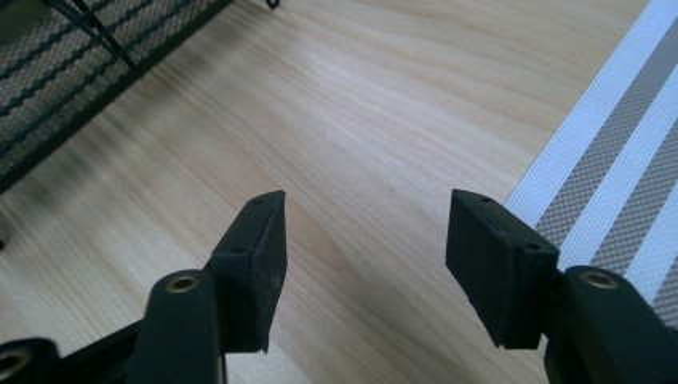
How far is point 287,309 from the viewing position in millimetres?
134

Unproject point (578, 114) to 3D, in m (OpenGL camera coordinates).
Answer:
(0.109, 0.035, -0.158)

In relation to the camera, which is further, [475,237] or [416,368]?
[416,368]

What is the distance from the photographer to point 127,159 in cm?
16.8

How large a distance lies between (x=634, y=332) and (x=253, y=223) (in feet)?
0.240

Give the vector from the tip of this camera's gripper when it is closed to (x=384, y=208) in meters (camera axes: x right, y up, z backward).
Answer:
(0.011, -0.001, -0.035)

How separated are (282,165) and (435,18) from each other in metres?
0.117

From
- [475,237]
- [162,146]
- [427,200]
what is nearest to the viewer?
[475,237]

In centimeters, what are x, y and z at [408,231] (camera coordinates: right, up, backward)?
(2.9, -1.6, -14.3)

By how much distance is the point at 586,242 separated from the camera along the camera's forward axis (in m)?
0.135

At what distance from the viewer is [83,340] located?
0.447ft

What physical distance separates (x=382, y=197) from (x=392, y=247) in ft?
0.072

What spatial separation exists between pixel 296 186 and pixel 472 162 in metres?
0.078

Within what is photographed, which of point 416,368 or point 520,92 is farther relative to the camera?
point 520,92

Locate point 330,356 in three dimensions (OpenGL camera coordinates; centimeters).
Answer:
(-0.3, -6.0, -12.7)

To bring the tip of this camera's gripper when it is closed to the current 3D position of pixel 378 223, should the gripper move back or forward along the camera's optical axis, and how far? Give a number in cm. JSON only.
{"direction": "forward", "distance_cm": 3.3}

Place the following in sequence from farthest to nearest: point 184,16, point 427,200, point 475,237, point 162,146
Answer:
point 184,16, point 162,146, point 427,200, point 475,237

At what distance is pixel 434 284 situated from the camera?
0.134 metres

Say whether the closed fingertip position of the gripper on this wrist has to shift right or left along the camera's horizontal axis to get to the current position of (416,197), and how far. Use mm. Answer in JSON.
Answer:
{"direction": "right", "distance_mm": 24}

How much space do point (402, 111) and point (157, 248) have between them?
0.126m

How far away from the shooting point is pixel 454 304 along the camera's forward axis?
0.426ft

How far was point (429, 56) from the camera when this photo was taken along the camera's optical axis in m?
0.178

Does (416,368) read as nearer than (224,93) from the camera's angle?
Yes

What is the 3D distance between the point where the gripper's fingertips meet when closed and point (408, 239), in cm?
3.7

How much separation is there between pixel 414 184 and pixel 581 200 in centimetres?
6.7

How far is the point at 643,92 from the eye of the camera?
0.159 metres

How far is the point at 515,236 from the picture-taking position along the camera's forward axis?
0.073 metres
